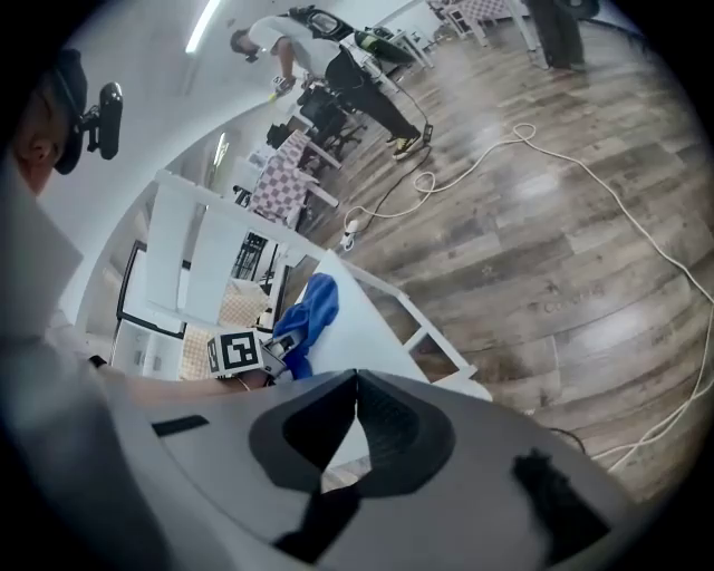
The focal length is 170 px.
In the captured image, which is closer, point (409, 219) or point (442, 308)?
point (442, 308)

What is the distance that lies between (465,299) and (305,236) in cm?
194.5

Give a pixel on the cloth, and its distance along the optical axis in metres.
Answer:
[314,306], 0.325 metres

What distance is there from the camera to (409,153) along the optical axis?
101.6 cm

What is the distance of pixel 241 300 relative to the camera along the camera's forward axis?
0.711 meters

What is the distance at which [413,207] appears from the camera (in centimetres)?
84.6

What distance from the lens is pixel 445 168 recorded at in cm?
74.9

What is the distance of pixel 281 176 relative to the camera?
4.065 ft

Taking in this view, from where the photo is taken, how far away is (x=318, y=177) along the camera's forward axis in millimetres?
2694

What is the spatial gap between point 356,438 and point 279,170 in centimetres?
170.9

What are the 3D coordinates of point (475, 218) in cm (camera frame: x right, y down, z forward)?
(46.7, -28.3, 57.8)

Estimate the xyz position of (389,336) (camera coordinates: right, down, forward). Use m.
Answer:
(0.040, 0.066, 0.221)

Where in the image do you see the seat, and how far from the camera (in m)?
(363, 323), 0.260 m

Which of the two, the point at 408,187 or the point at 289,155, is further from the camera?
the point at 289,155

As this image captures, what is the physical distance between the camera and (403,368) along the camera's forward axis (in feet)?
0.624

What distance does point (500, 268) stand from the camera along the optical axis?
1.553 ft

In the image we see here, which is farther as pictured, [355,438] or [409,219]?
[409,219]

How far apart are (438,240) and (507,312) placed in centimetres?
40.0

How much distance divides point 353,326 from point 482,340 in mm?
454
